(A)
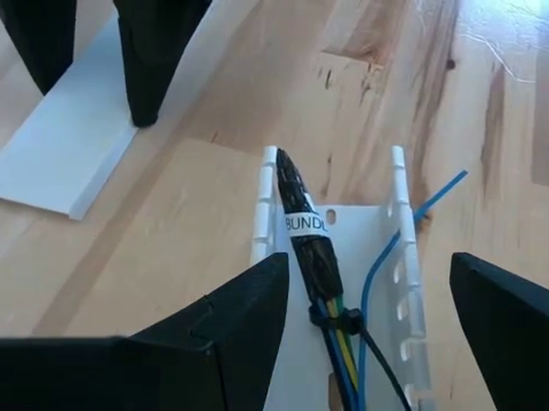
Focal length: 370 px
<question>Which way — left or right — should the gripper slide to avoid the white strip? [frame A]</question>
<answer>right</answer>
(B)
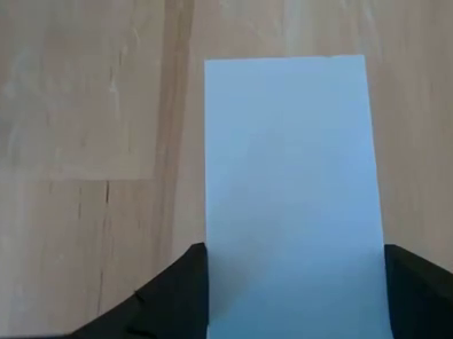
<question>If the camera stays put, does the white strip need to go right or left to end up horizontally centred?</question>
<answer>left</answer>
